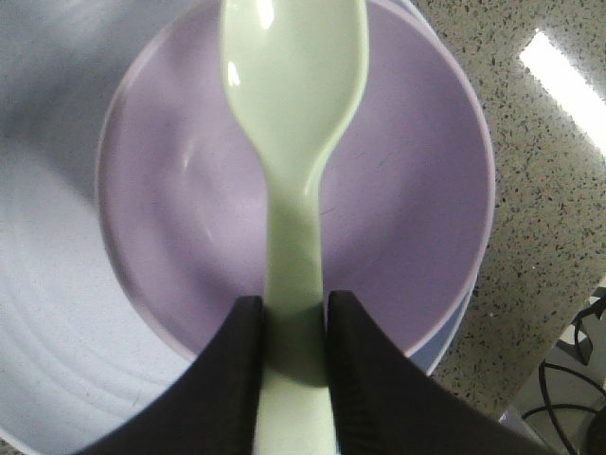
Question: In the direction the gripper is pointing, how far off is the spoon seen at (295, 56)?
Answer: 2.7 cm.

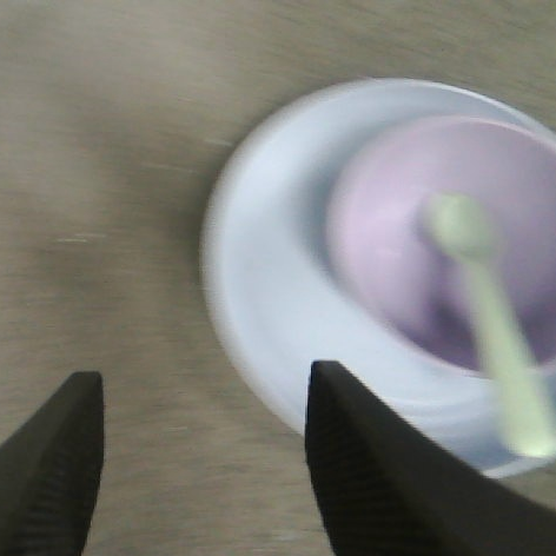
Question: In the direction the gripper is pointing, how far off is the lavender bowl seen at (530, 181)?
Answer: 21.3 cm.

